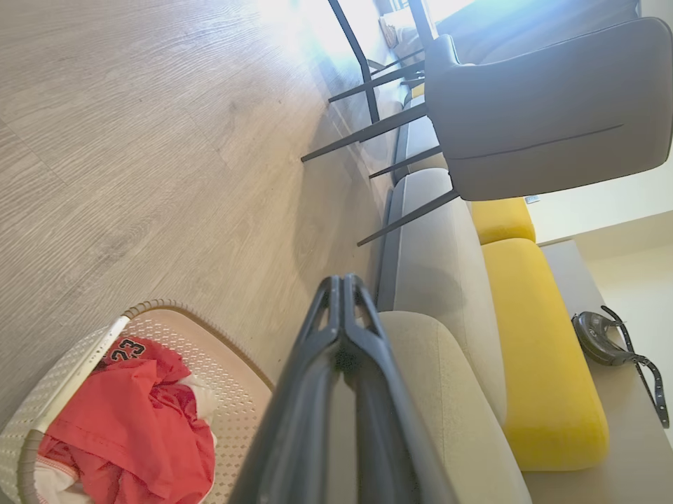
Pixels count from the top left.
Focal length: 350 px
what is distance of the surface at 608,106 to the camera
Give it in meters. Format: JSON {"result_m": 0.755}
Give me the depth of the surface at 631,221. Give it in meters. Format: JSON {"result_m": 2.125}
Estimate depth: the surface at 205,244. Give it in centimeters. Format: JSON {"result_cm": 68.3}
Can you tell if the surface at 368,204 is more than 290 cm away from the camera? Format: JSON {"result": false}
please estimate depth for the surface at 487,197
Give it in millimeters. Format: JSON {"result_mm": 1097}
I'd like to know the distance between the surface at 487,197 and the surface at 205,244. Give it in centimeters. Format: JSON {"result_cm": 87.4}
